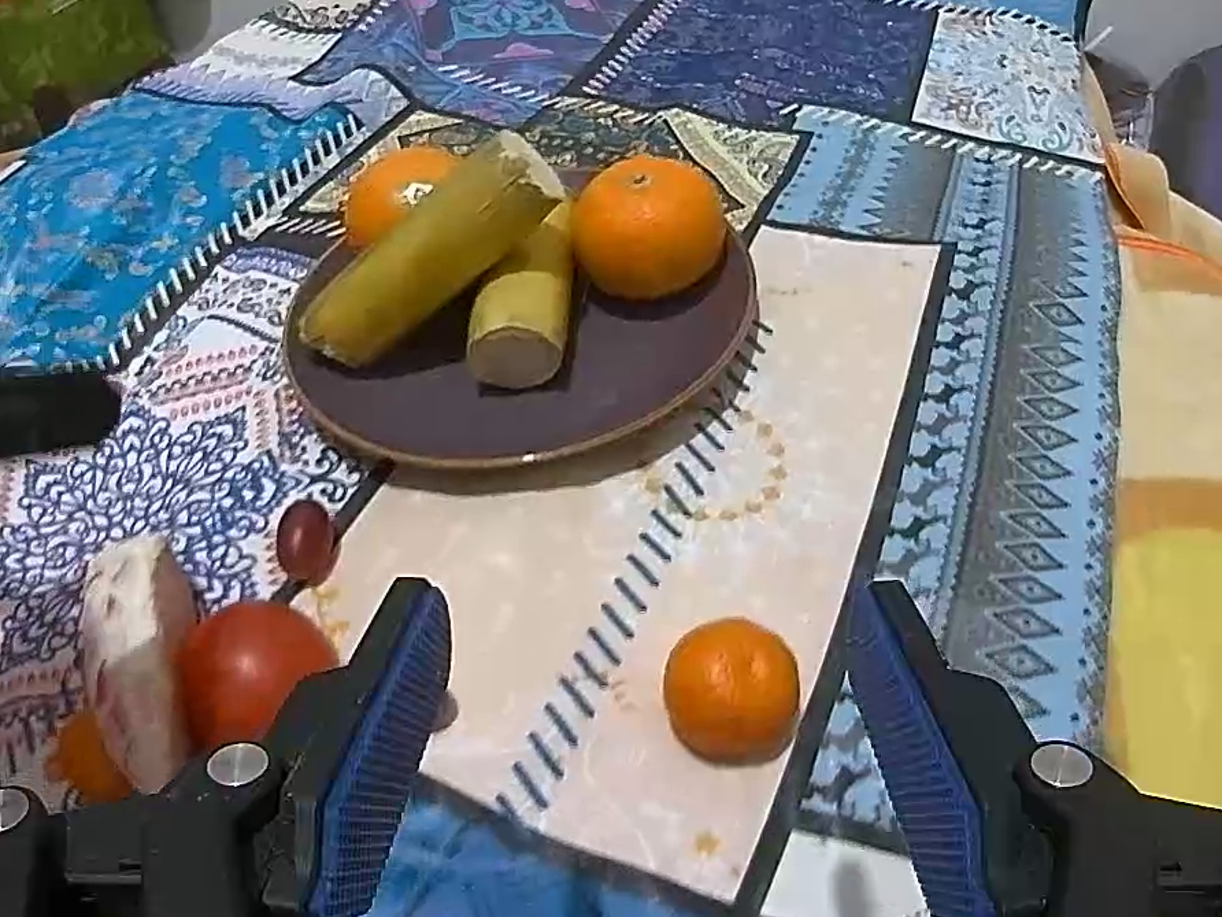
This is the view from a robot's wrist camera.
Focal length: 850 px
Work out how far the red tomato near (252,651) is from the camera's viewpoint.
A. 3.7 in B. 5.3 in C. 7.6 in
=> C
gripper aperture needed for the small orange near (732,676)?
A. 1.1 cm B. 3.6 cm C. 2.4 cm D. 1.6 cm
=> B
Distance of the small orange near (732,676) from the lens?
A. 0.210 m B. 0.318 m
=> A
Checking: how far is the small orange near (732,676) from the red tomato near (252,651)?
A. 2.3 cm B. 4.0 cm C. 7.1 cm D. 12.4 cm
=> D
